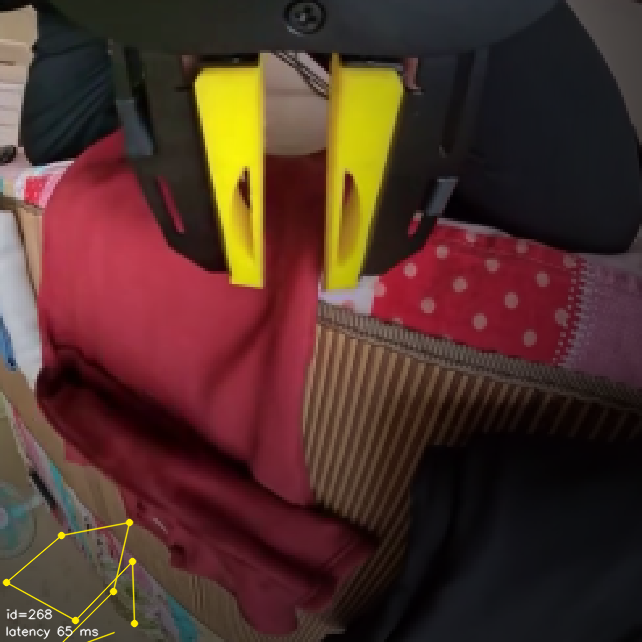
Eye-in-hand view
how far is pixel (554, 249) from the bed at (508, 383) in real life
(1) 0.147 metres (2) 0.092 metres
(2) 0.092 metres
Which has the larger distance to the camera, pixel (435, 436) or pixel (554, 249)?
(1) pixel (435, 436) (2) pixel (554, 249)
(1) pixel (435, 436)
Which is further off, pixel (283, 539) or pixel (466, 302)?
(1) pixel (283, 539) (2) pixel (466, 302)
(1) pixel (283, 539)
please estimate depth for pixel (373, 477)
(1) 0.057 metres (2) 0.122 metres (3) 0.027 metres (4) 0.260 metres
(4) 0.260 metres
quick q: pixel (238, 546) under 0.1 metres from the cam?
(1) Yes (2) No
(2) No
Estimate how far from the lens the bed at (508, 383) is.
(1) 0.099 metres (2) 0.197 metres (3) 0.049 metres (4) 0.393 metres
(2) 0.197 metres
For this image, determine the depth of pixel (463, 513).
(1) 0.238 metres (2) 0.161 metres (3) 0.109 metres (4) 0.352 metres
(2) 0.161 metres
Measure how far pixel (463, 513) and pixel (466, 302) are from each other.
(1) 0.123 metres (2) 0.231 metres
(1) 0.123 metres
